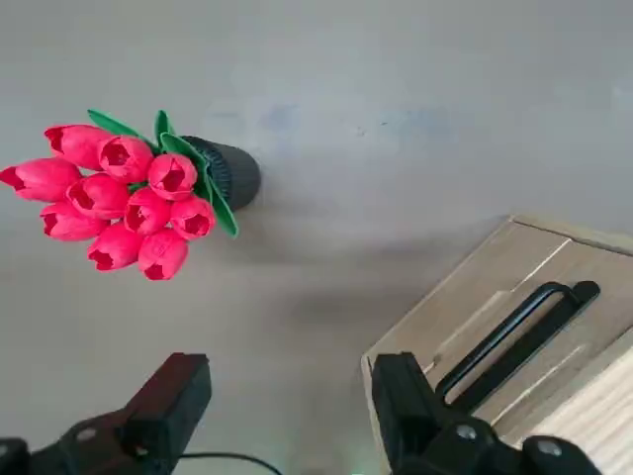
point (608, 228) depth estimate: 58.8 centimetres
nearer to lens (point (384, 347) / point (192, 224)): Point (192, 224)
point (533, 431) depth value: 29.1 centimetres
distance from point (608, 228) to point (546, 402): 42.3 centimetres
